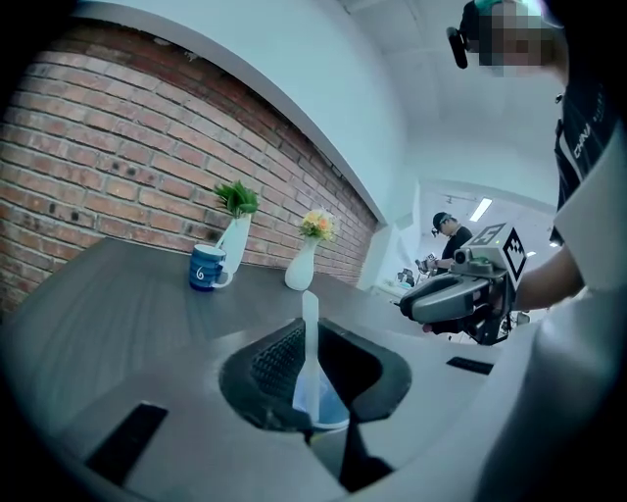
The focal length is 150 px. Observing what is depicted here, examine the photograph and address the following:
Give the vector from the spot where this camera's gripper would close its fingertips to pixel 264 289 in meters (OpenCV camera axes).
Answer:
(-0.161, 0.077, 0.330)

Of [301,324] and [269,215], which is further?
[269,215]

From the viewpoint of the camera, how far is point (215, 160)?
1.413 feet

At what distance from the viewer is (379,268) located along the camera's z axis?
61.97 inches

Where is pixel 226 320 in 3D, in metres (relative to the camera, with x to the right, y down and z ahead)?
(-0.159, 0.133, 0.235)

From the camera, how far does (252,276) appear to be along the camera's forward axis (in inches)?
19.96

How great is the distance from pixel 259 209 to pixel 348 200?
743 mm

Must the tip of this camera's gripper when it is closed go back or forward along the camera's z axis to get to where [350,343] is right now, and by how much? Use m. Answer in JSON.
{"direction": "back", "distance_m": 0.037}

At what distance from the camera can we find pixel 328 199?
939mm

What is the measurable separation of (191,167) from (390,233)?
1.768 meters

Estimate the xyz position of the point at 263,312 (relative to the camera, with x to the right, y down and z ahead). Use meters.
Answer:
(-0.114, 0.147, 0.313)

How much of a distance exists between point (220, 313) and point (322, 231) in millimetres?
362

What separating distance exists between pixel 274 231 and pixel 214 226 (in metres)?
0.280

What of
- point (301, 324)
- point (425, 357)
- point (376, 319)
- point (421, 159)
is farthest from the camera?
point (421, 159)

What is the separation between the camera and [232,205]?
1.294 feet

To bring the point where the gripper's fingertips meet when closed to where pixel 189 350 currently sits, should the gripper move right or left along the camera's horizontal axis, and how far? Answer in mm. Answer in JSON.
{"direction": "left", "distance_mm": 170}

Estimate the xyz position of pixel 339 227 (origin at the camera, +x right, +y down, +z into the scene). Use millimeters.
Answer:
(202, -154, 1114)

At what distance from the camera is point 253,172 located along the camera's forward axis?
550mm

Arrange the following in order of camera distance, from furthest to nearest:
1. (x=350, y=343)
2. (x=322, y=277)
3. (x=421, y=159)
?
(x=421, y=159), (x=322, y=277), (x=350, y=343)

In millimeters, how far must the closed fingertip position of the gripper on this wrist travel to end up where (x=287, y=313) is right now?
276

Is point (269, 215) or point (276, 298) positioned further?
point (269, 215)

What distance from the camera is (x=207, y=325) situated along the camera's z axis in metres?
0.199

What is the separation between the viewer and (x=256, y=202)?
0.449 meters

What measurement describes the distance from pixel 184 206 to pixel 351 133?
0.922 m

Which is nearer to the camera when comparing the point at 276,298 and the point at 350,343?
the point at 350,343

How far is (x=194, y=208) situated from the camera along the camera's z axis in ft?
1.403

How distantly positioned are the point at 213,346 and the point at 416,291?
0.956 ft
